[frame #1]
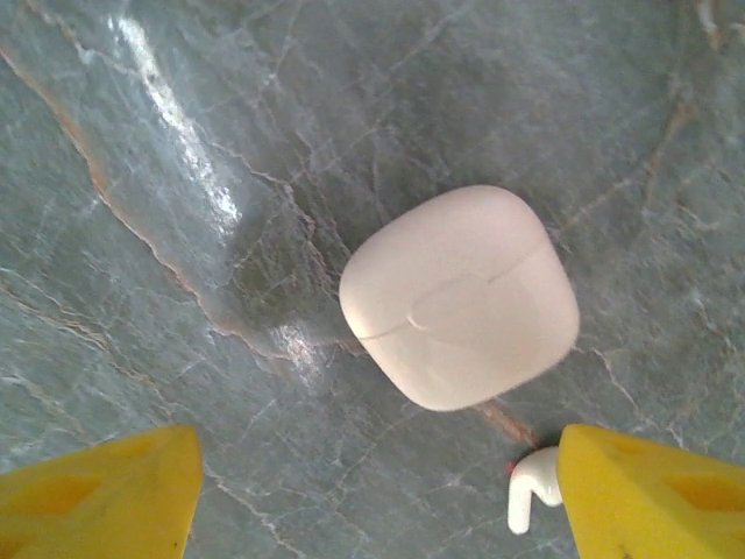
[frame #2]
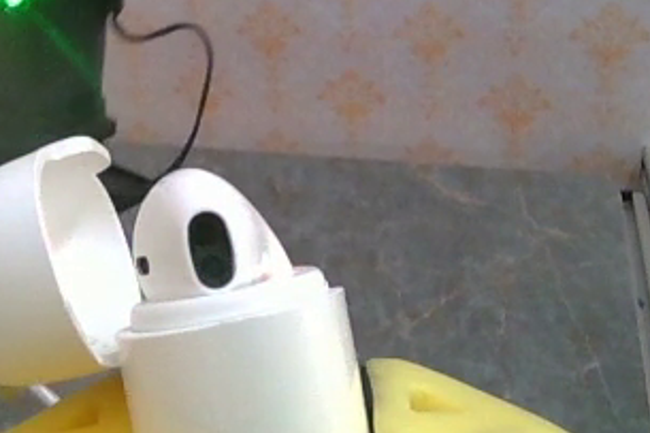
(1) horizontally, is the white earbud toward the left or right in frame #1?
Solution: right
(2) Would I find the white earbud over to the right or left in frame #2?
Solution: left
